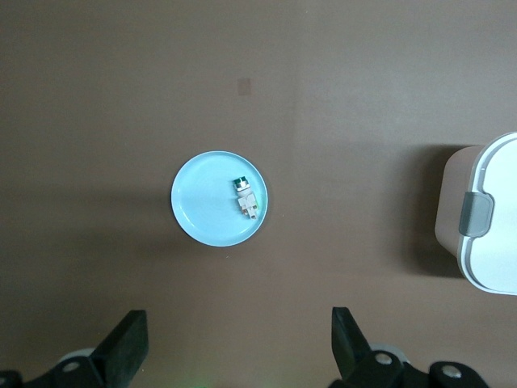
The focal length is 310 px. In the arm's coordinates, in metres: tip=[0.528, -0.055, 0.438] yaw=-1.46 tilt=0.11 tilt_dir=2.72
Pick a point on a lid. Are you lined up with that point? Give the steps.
Lid: pixel (487, 256)
Where the gripper would land: (268, 188)
Gap right in the image ≈ 0.323 m
Gap up in the image ≈ -0.082 m
Image right, in the arm's axes = (cos(yaw), sin(yaw)) = (cos(-1.46), sin(-1.46)) = (0.111, -0.994)
Image up, in the arm's axes = (-sin(yaw), cos(yaw)) = (0.994, 0.111)
Move = gap right × image right + gap up × image up = 0.323 × (0.111, -0.994) + (-0.082) × (0.994, 0.111) = (-0.046, -0.330) m
Target = tip + move = (0.528, -0.055) + (-0.046, -0.330) = (0.482, -0.385) m
Length of the move = √((-0.046)² + (-0.330)²) = 0.333 m
Lined up (within 0.02 m)? 0.333 ≥ 0.02, so no
